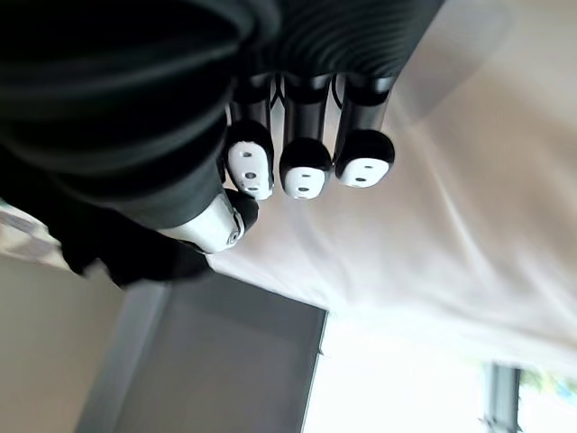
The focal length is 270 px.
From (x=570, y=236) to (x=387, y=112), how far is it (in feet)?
0.583

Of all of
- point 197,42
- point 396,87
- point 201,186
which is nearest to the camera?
point 197,42

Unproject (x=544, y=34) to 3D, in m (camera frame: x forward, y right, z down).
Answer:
(0.124, 0.125, -0.091)

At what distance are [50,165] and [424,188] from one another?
0.762ft

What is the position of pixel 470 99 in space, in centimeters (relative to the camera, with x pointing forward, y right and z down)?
(16.0, 11.2, -7.5)

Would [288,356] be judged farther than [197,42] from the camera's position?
Yes

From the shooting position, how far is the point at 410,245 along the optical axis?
28.2 cm

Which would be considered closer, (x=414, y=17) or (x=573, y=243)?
(x=414, y=17)

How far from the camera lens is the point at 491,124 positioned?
168 mm

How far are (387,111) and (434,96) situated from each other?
27mm

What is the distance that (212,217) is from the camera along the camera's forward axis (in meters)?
0.092

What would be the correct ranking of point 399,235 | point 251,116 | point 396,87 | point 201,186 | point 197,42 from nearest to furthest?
point 197,42 → point 201,186 → point 251,116 → point 396,87 → point 399,235

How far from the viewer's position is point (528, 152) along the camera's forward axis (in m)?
0.174

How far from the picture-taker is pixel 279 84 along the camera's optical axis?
131 millimetres

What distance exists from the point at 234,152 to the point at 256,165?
1.0cm

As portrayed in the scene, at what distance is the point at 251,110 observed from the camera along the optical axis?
0.349 feet

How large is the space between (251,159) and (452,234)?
0.729 feet

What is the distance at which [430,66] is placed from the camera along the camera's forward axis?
152 millimetres

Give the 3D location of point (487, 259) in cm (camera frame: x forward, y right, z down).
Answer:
(25.6, 19.4, 3.1)

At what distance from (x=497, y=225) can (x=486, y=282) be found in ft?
0.294

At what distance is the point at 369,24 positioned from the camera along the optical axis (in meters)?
0.061

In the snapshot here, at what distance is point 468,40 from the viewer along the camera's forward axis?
0.137m
